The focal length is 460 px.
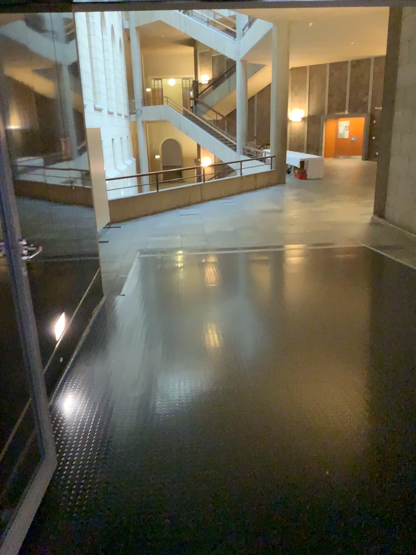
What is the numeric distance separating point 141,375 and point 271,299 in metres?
1.84

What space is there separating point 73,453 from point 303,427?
1.20 meters

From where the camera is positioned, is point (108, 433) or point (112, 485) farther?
point (108, 433)

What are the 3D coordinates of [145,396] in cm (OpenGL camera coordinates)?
(-38, -78, -285)

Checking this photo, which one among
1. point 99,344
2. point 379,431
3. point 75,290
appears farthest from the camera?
point 75,290

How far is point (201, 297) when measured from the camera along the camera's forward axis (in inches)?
186

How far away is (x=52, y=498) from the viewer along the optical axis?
6.52 feet

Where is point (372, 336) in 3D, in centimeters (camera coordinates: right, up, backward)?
(130, -51, -361)

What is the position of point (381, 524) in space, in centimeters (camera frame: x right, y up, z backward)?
(68, -99, -180)

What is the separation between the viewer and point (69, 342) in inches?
131

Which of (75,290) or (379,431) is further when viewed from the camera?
(75,290)

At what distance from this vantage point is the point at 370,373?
3.05 metres

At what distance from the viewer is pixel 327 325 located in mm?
3873

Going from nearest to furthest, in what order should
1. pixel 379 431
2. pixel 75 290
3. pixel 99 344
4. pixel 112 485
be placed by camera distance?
1. pixel 112 485
2. pixel 379 431
3. pixel 99 344
4. pixel 75 290

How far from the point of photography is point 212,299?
466 cm

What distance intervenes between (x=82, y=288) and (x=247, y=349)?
164cm

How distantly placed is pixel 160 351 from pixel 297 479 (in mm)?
1662

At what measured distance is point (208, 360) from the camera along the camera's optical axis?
3357mm

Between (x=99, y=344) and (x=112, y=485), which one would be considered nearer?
(x=112, y=485)

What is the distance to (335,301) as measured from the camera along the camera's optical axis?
4387 millimetres

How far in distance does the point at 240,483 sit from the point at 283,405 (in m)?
0.70

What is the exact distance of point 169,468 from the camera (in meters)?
2.18

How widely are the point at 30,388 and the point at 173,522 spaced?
81 cm
